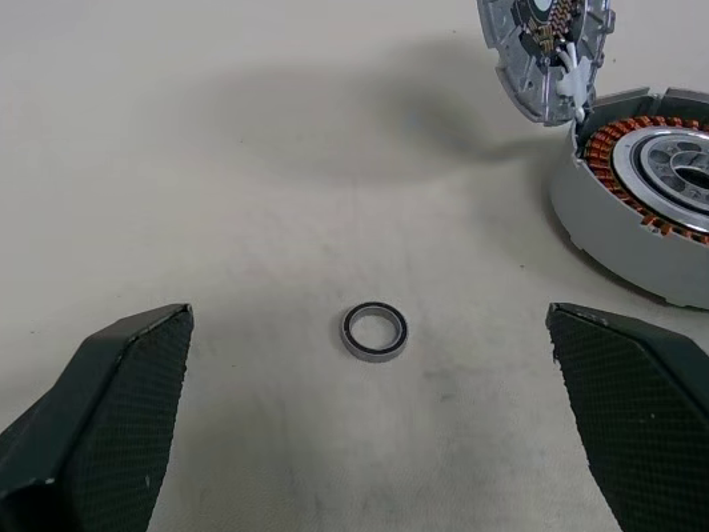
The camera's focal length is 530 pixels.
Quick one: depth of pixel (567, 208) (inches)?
7.6 in.
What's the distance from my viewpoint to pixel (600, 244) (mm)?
182 mm.
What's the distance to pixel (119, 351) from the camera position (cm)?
7.1 cm.
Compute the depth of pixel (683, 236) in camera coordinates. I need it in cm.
16.3 cm.
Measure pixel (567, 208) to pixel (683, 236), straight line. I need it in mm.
39 mm.
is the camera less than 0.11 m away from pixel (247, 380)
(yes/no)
No.
